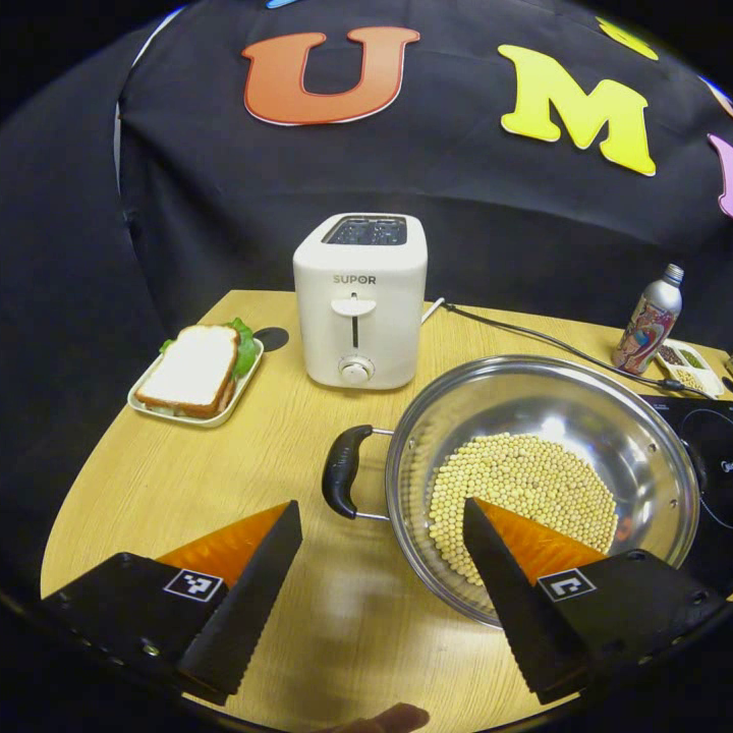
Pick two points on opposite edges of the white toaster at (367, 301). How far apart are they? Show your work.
Real span: about 10.8 cm
Edge pixels: (298, 301), (423, 301)
Span in pixels = 423 - 298 = 125 px
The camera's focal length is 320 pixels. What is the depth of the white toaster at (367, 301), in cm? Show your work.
Distance from the camera = focal length * real span / span in pixels = 320 * 10.8 / 125 = 27.6 cm
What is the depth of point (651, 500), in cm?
20.3
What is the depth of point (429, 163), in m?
0.42
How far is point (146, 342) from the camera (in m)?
0.53
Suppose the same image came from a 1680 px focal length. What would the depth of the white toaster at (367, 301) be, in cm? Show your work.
Distance from the camera = focal length * real span / span in pixels = 1680 * 10.8 / 125 = 145.2 cm
